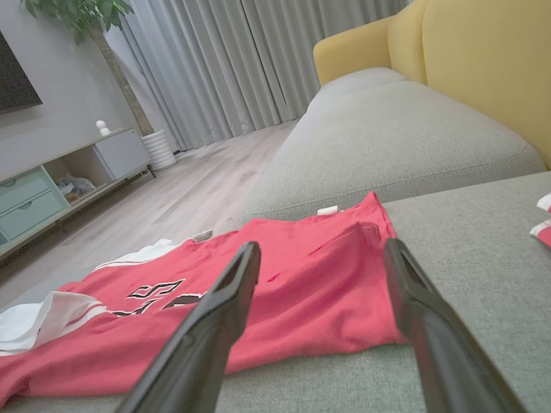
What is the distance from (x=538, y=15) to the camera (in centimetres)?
42.8

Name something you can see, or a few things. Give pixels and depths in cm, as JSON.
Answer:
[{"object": "low cabinet", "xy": [14, 196], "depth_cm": 191.9}]

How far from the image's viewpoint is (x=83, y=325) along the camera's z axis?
29.1 centimetres

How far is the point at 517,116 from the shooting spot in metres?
0.533

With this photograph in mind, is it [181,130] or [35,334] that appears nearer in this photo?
[35,334]

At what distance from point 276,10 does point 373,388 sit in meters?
3.683

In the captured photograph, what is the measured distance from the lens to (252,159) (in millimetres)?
2474

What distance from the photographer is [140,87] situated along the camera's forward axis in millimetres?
3725

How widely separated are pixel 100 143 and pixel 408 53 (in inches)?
90.06

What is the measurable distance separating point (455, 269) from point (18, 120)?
299.5 centimetres

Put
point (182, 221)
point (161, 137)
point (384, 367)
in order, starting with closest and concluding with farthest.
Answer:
1. point (384, 367)
2. point (182, 221)
3. point (161, 137)

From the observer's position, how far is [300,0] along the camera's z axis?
311.2cm

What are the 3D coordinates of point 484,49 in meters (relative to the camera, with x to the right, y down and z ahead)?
(0.472, -0.359, 0.645)

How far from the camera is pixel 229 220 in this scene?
149.7 cm

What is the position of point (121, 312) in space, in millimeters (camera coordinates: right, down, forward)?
(-150, 104, 313)

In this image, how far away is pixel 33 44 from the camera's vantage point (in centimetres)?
262.2

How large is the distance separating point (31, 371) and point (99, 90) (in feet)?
11.312

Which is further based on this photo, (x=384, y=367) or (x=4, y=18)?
(x=4, y=18)
